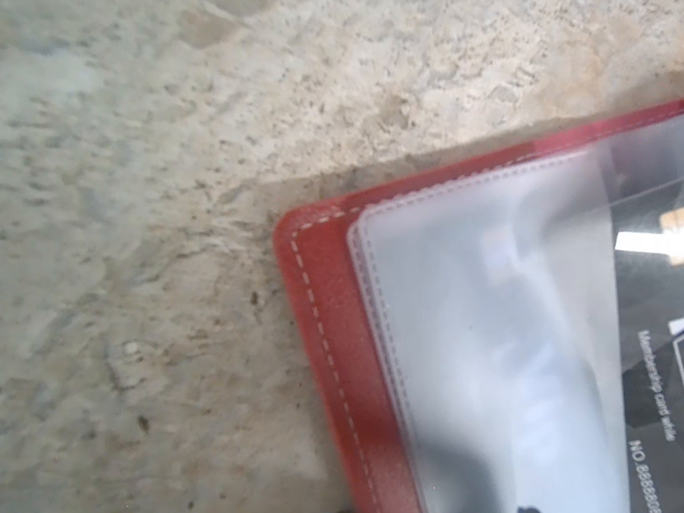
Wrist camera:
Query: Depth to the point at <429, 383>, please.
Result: The camera is 9.8 centimeters from the point at <429, 383>.
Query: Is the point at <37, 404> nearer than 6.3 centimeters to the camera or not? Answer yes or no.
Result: No.
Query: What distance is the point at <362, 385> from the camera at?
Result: Its depth is about 9.5 centimeters.
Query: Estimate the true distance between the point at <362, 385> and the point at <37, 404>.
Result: It's about 5.2 centimeters.
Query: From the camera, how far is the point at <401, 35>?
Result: About 9.3 centimeters from the camera.
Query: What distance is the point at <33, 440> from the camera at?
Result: 8.6 centimeters or so.
